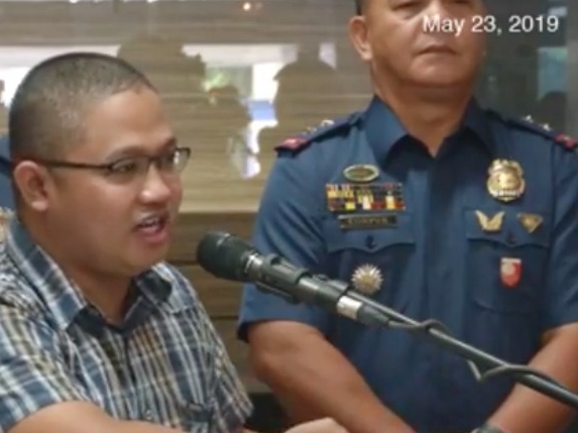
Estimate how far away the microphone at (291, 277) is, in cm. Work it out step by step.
Edges: (197, 245), (385, 307)
Physical size parallel to the image plane ~ 22.1 cm
Size in the image = sqrt((385 - 197)**2 + (307 - 245)**2) = 198 px
Focal length ~ 3600 px
Distance from the camera = focal length * physical size / size in the image = 3600 * 22.1 / 198 = 401.8 cm
